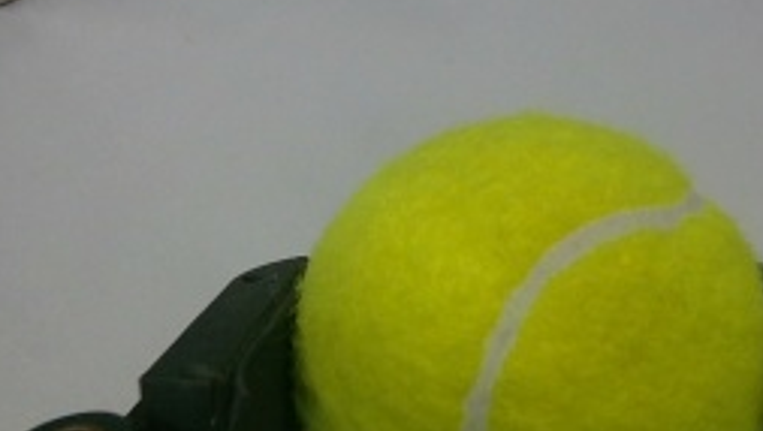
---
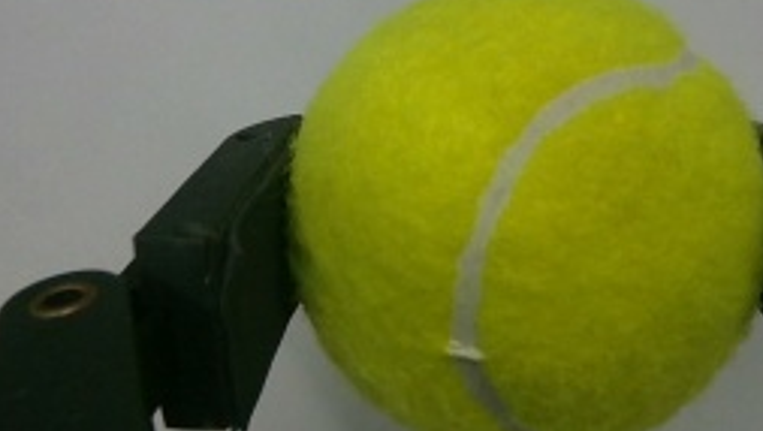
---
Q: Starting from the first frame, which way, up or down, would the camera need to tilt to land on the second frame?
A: down
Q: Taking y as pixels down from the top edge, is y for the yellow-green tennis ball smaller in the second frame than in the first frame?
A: yes
